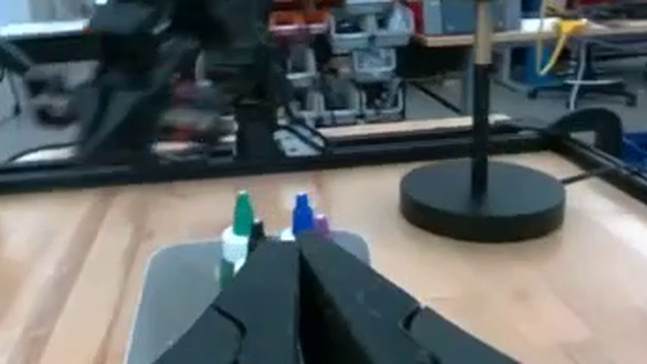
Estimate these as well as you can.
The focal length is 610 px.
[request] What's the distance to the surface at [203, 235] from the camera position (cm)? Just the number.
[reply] 59
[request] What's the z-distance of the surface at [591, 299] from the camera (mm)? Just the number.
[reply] 477
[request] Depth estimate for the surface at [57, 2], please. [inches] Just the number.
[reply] 179
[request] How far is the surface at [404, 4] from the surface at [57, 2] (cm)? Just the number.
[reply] 336
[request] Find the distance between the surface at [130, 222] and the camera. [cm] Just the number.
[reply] 62
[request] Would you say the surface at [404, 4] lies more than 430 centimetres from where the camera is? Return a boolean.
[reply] false
